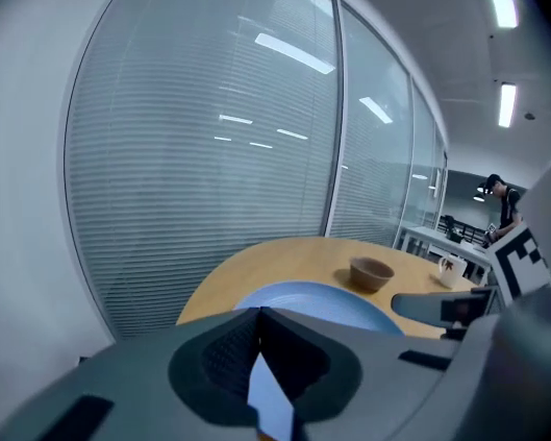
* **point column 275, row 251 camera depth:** 47 centimetres.
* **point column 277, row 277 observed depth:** 33 centimetres.
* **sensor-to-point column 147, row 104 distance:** 32 centimetres.
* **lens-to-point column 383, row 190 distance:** 105 centimetres.
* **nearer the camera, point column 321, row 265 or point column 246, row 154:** Point column 321, row 265.
